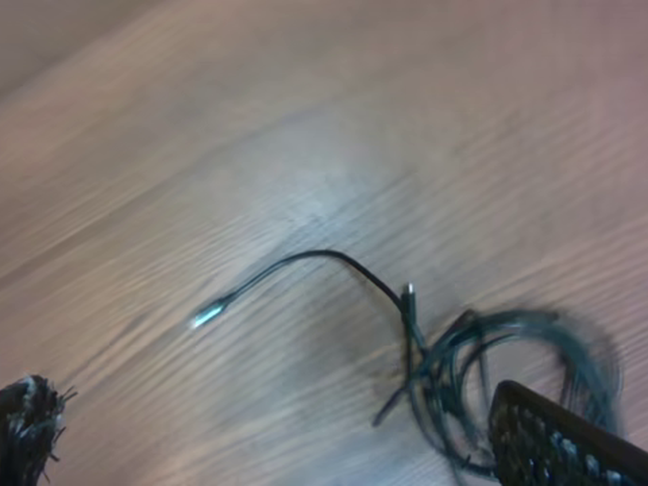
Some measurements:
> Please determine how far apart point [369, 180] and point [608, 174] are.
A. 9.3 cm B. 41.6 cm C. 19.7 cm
C
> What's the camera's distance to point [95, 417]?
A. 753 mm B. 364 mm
B
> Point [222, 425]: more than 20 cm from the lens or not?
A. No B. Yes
B
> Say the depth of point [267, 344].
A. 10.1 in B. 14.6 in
B
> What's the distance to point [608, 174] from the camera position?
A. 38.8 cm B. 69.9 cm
A
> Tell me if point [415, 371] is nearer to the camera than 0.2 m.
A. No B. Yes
A
